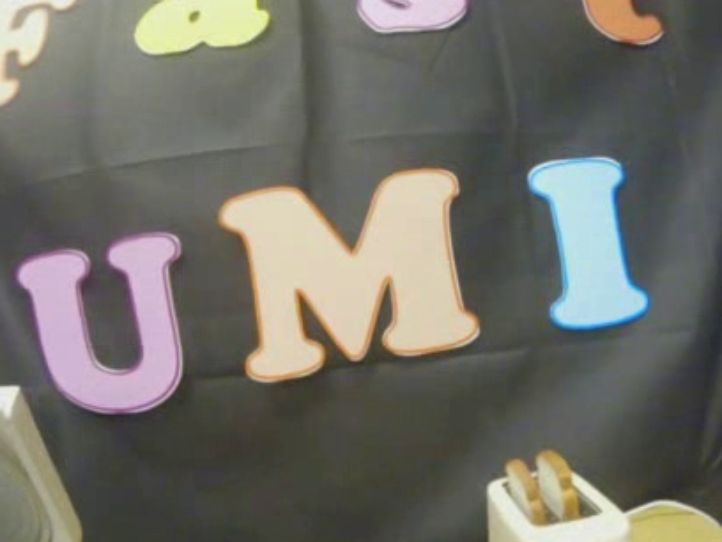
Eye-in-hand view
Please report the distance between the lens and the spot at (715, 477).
Approx. 792 millimeters
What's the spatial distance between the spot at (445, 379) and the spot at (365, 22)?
Approx. 659 millimeters
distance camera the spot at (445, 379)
Approx. 808 millimeters
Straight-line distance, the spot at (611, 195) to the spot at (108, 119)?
Approx. 812 millimeters
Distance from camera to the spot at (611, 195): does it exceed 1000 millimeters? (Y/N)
N
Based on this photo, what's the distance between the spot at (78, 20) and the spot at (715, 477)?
Approx. 1470 millimeters
